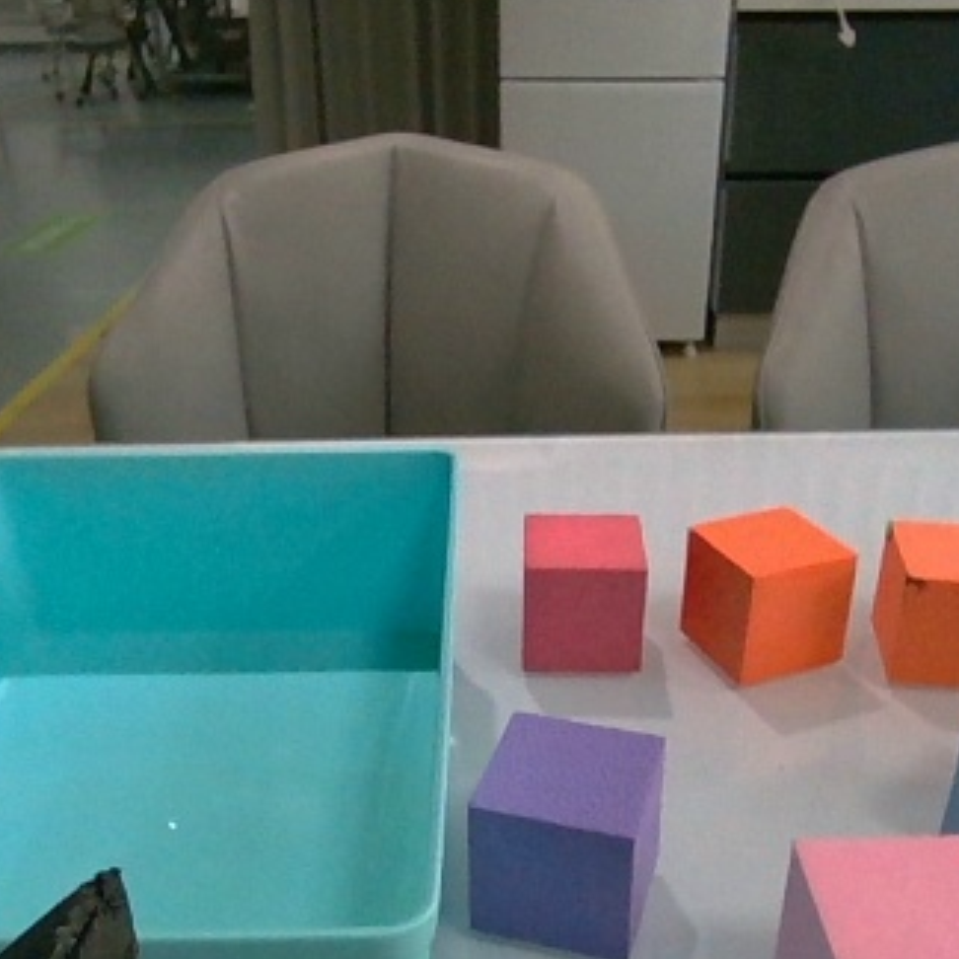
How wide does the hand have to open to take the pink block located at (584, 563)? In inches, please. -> Something like 2.3in.
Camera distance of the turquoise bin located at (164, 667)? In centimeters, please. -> Roughly 59.0cm.
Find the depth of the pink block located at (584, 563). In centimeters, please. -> Close to 55.6cm.
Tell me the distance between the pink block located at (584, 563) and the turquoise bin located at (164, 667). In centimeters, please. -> Around 21.5cm, point to point.
